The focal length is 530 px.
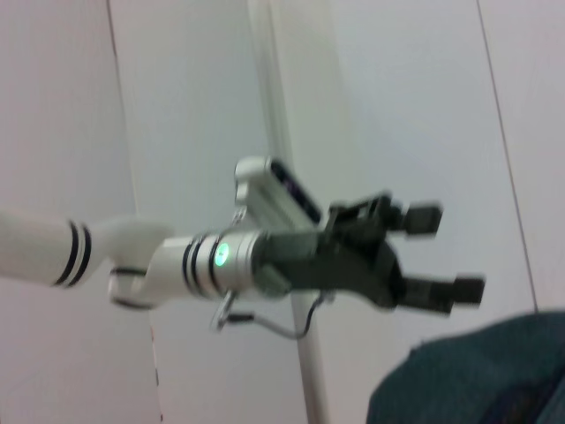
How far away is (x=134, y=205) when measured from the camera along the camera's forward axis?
1.18m

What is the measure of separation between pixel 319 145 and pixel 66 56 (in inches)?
22.56

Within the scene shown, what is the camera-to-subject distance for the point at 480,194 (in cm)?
67.3

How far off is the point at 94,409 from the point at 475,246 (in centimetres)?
97.6

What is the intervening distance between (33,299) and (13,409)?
0.817ft

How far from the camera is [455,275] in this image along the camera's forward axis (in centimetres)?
73.0

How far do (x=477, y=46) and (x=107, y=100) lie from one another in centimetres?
80.4

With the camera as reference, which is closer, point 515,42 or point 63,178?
point 515,42

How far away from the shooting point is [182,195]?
1.19 metres

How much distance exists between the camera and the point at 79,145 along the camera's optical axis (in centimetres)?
115.7

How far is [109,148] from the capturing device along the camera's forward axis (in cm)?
116.8

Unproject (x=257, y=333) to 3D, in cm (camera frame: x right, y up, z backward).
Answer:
(-7.2, -27.6, -123.4)

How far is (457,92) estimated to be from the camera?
685mm

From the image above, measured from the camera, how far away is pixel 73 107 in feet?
3.77

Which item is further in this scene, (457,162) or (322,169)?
(322,169)

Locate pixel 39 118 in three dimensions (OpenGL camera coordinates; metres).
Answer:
(-0.525, 0.200, -1.137)

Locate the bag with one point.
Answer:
[478, 379]

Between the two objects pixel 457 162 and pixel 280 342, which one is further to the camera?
pixel 280 342
